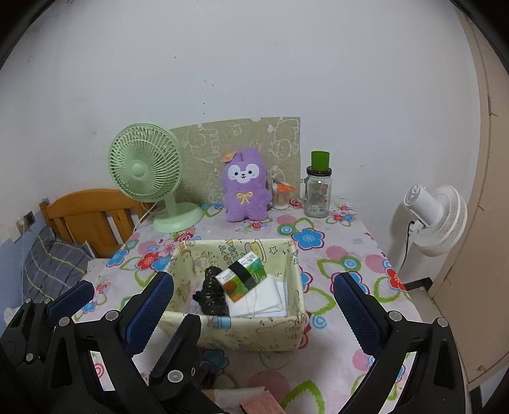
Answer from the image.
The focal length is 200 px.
<question>Imagine looking back at the camera from the far side of the scene. Would the green fan be on your right or left compared to the purple plush toy?</question>
<answer>right</answer>
<question>Suppose the green lid was accidentally set down in the green fan's spot. To return it, should it go right or left in this view?</question>
<answer>right</answer>
